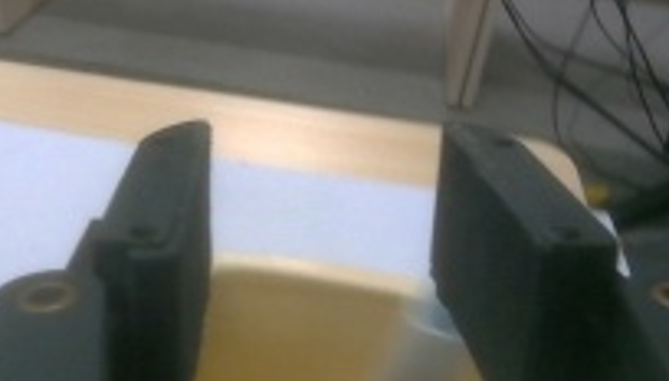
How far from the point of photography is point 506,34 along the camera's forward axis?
7.176ft

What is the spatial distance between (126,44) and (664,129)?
1.379 m

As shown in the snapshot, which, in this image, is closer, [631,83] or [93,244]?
[93,244]

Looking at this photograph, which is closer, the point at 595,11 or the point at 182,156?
the point at 182,156

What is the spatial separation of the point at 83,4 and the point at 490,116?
1164 mm

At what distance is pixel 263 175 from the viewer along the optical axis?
39.3 cm

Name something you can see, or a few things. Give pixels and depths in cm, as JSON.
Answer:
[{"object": "pale wooden cup", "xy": [273, 376], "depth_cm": 20.5}]

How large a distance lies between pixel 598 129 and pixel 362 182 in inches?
61.98

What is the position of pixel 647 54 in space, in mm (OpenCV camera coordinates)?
(838, -371, 1986)

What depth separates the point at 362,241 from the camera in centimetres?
36.6

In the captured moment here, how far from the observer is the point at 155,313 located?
7.3 centimetres

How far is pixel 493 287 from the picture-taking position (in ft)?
0.284

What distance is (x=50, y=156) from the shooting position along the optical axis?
38.0cm

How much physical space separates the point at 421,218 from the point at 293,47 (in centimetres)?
160.4

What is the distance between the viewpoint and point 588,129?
183.0 cm

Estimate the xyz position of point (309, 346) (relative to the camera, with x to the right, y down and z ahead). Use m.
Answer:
(-0.007, 0.042, 0.200)

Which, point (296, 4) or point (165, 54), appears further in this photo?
point (296, 4)

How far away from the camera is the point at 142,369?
74 millimetres
